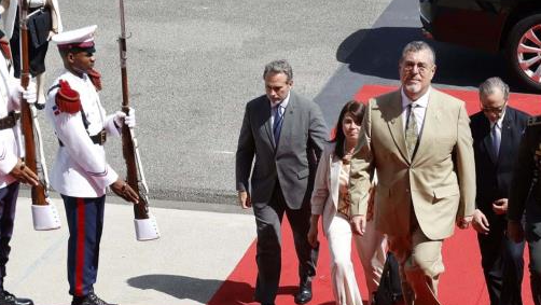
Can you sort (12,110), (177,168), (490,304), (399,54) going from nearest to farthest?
(12,110) < (490,304) < (177,168) < (399,54)

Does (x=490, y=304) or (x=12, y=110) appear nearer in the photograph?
(x=12, y=110)

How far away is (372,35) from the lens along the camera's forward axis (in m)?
14.4

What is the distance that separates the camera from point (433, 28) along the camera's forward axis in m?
12.6

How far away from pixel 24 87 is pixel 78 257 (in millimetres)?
1170

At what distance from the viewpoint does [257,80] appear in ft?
42.3

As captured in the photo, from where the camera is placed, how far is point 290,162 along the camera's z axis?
816cm

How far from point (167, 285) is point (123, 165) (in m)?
2.37

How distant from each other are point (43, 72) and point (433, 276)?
5.87 metres

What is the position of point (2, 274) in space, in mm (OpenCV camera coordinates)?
(-1535, 698, 7138)

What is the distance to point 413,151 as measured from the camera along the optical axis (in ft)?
23.1

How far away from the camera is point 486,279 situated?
7985mm

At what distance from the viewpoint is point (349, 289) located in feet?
25.5

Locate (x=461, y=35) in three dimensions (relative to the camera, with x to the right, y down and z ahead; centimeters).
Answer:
(192, -118, 1247)

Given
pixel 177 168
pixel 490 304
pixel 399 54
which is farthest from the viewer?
pixel 399 54

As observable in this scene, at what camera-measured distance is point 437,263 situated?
7172 millimetres

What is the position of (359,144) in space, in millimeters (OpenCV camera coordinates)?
(516, -44, 7224)

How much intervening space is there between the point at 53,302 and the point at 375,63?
5981mm

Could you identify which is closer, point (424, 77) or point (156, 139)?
point (424, 77)

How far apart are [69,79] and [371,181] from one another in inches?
75.3

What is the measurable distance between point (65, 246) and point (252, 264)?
1.41 m

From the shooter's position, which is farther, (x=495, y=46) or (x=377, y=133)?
(x=495, y=46)

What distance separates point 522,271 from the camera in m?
7.77
